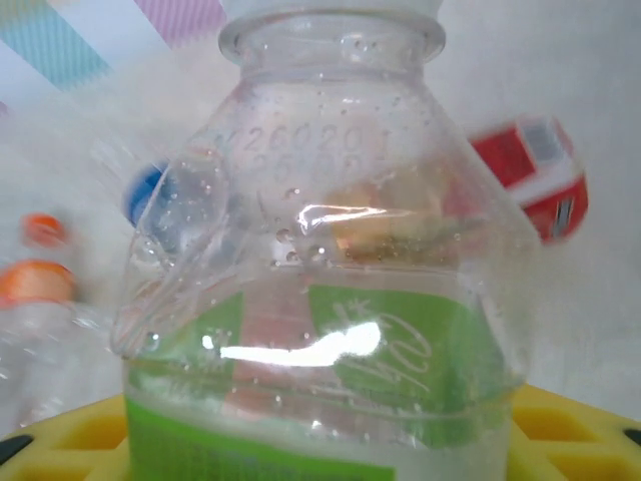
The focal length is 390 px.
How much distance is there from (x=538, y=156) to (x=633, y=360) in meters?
0.124

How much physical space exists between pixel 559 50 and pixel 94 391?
458mm

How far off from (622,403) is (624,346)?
0.101 feet

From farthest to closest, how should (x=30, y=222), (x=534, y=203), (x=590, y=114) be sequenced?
(x=30, y=222) > (x=590, y=114) > (x=534, y=203)

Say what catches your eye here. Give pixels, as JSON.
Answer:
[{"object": "green-labelled bottle", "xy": [321, 332]}]

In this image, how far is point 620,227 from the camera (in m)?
0.243

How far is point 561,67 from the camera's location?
300 millimetres

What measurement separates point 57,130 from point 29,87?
0.358ft

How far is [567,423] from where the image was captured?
6.5cm

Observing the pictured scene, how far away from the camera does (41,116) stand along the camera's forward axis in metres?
0.501

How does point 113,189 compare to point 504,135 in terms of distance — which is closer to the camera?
point 504,135

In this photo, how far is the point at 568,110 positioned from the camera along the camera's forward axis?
0.933ft

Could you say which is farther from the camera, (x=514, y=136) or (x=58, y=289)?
(x=58, y=289)

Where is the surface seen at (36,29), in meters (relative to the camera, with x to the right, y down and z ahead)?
(-0.326, -0.248, 0.456)

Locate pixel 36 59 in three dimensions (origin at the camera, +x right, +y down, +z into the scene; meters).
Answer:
(-0.350, -0.228, 0.488)

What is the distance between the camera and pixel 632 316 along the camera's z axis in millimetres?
223

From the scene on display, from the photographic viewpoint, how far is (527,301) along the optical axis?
244 millimetres

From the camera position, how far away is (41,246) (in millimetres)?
377
